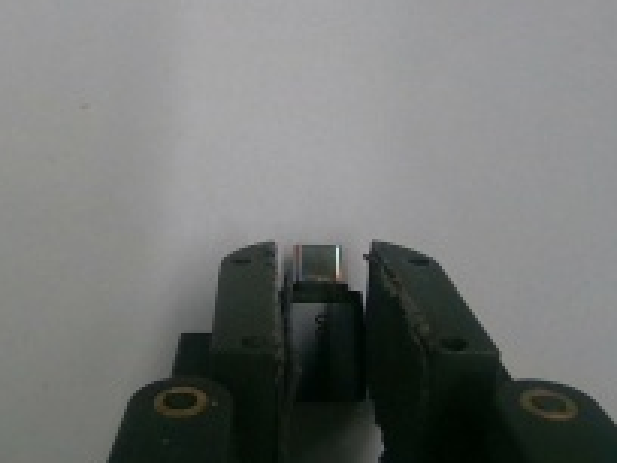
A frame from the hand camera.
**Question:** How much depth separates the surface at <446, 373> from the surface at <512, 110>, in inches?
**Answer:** 2.4

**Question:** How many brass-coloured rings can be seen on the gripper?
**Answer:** Two

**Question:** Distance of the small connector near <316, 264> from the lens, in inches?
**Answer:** 3.8

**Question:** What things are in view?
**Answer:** A dark gripper and a small connector with a metal tip

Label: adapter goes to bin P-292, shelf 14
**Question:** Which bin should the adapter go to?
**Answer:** P-292

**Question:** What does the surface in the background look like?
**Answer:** Plain, light grey or whitish

